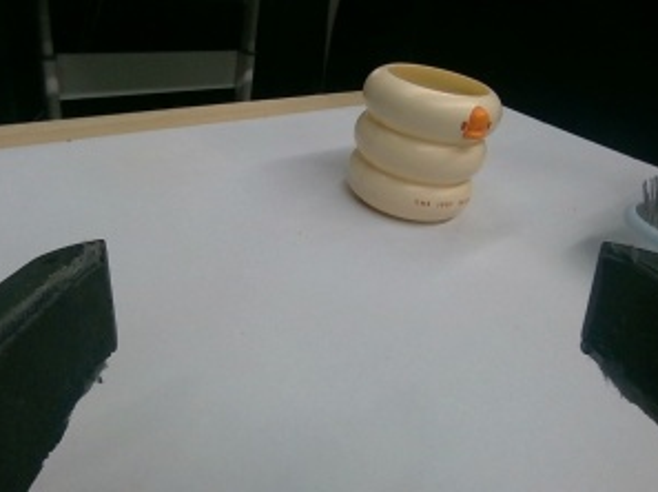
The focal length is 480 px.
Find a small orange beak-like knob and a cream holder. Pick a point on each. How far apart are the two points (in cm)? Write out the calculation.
Small orange beak-like knob: pixel (477, 127), depth ~ 32.4 cm
Cream holder: pixel (430, 116), depth ~ 32.4 cm
Offset in the image plane ~ 3.2 cm
Depth offset = 32.4 - 32.4 = 0.0 cm
Distance = sqrt(offset in the image plane**2 + depth offset**2) = sqrt(3.2**2 + 0.0**2) = 3.2 cm
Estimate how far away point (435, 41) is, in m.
1.45
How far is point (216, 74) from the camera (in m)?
1.88
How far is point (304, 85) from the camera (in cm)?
262.3
